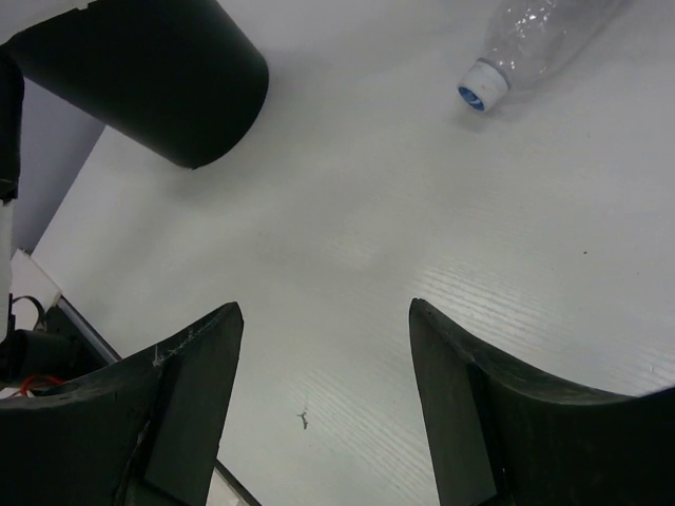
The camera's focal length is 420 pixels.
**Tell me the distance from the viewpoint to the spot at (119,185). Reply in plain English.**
It's 57.8 cm away.

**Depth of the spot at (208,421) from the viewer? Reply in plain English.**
Its depth is about 11.1 cm.

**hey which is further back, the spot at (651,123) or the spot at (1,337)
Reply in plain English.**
The spot at (1,337), I'd say.

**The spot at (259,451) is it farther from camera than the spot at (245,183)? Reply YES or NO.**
NO.

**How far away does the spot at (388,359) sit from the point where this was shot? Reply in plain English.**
Maybe 30.5 cm.

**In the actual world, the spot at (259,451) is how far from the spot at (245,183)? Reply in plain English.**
Around 26.3 cm.

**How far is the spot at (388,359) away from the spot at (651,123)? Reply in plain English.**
Just about 23.7 cm.

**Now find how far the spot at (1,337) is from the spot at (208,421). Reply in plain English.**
The distance is about 36.7 cm.

